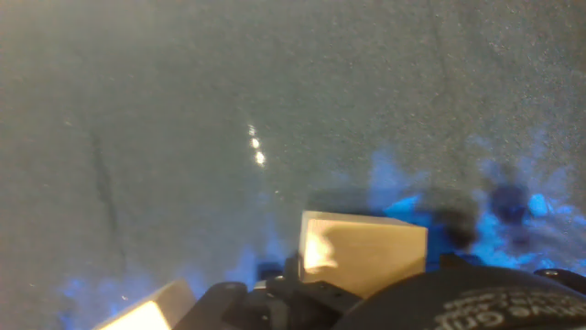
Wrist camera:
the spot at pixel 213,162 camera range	26.5 centimeters
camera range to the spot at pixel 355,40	27.2 centimeters
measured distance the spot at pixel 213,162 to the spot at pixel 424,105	14.2 centimeters
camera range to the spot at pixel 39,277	25.9 centimeters
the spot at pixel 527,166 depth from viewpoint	27.2 centimeters
